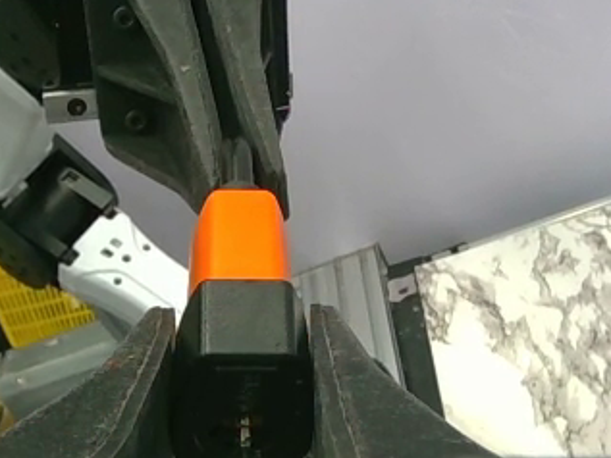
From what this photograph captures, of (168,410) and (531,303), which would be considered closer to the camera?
(168,410)

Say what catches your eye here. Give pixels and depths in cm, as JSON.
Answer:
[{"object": "yellow plastic crate", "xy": [26, 312], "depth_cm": 193.2}]

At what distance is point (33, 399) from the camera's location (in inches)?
35.14

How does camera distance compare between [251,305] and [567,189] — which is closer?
[251,305]

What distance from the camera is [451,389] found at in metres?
0.67

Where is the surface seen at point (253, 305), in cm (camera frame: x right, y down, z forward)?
(-0.8, 1.2, 12.1)

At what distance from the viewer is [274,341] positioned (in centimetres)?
11.5

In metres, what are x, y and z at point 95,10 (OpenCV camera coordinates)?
(-0.060, -0.062, 0.212)

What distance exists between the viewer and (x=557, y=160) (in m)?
0.78

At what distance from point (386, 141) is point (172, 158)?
0.57m

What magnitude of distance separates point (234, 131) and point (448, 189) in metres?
0.65

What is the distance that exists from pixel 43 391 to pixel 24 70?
2.072 ft

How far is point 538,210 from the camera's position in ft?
2.70

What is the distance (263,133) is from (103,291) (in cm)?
39.4

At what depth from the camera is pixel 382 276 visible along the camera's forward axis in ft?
2.69

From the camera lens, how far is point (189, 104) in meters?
0.17

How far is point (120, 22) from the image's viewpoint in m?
0.21

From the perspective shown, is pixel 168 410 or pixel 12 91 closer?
pixel 168 410
